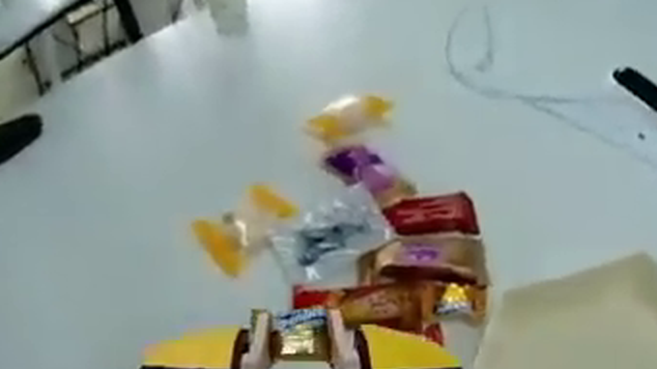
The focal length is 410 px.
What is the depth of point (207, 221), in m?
0.307
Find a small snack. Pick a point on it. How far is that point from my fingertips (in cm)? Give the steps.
Where the fingertips would meet: at (336, 305), depth ≈ 12.8 cm
Small snack: at (348, 114), depth ≈ 37.3 cm
Forward = object depth - fingertip depth = 37.3 - 12.8 = 24.5 cm
Right of the fingertips ≈ 3.1 cm
Down from the fingertips ≈ -7.7 cm
Distance = √(forward² + right² + down²) = √(24.5² + 3.1² + (-7.7)²) = 25.9 cm
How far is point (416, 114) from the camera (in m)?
0.389
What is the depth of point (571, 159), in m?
0.308
